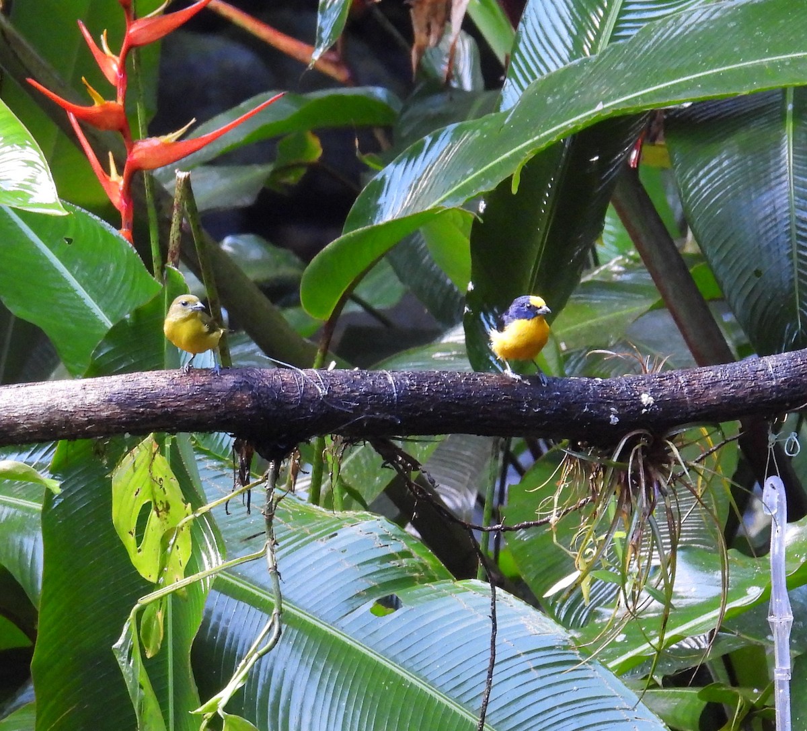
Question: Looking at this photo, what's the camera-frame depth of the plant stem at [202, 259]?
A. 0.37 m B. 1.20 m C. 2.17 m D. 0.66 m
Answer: B

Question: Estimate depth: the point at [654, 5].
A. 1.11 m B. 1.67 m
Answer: B

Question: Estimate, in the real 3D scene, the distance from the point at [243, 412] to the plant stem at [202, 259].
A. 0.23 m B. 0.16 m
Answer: B

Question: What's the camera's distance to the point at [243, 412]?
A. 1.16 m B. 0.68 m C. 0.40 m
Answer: A

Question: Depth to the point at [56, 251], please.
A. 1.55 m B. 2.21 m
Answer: A

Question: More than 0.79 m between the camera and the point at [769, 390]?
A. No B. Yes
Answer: B

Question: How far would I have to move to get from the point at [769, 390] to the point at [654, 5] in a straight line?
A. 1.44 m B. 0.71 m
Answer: B

